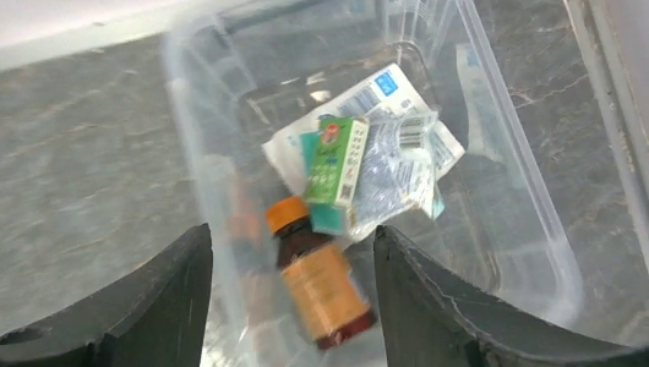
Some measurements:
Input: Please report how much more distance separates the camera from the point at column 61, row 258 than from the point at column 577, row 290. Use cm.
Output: 15.1 cm.
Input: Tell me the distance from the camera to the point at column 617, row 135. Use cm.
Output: 37.7 cm.
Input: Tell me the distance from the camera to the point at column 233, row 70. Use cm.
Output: 36.0 cm.
